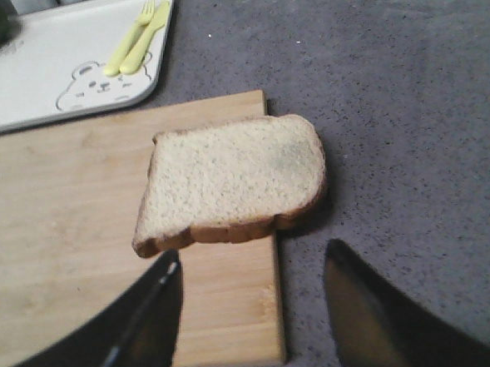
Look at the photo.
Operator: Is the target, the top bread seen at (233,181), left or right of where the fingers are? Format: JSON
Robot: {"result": "left"}
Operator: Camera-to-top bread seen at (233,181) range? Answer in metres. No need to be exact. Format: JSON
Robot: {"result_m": 0.30}
